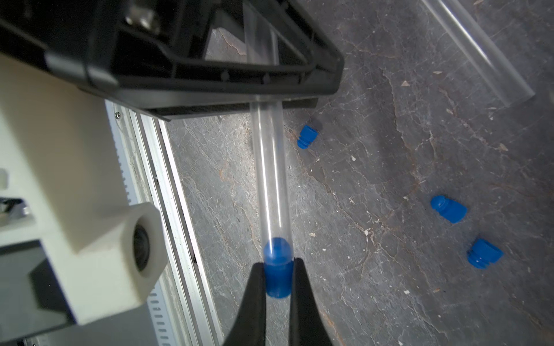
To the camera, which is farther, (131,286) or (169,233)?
(169,233)

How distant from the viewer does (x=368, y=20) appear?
0.179m

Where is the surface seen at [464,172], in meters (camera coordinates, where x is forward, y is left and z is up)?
(0.168, -0.166, -0.004)

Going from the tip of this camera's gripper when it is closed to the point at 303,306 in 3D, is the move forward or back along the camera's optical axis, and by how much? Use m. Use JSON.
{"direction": "back", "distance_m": 0.025}

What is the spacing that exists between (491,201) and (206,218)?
293mm

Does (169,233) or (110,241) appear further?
(169,233)

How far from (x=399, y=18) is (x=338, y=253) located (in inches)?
8.54

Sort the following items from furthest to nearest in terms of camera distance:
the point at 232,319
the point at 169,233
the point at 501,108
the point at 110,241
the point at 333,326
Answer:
the point at 169,233, the point at 232,319, the point at 333,326, the point at 501,108, the point at 110,241

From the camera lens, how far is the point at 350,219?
201 mm

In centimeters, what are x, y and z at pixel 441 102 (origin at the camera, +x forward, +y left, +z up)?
(16.8, -14.7, 5.3)

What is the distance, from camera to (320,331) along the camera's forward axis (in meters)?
0.062

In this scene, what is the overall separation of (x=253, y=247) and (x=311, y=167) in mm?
118

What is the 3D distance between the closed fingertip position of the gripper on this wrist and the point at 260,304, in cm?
2.4

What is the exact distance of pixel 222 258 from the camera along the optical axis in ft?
0.845

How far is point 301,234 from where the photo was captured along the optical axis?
219 millimetres

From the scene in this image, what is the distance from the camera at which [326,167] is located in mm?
204

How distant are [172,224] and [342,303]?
24.0 cm

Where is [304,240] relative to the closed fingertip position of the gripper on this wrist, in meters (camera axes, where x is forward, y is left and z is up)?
(0.124, -0.035, -0.025)

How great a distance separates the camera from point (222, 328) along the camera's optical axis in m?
0.269

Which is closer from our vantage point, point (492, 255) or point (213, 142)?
point (492, 255)

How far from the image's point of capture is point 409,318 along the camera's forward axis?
0.193 metres

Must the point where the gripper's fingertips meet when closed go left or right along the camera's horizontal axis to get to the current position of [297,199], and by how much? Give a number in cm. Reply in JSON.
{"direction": "right", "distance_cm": 2.7}

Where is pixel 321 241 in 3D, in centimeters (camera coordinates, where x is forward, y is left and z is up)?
(21.3, -5.4, -7.5)

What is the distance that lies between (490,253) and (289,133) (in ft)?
0.642

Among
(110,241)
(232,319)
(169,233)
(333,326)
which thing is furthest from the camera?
(169,233)

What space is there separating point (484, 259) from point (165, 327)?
40.9cm

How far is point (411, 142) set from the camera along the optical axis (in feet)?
0.584
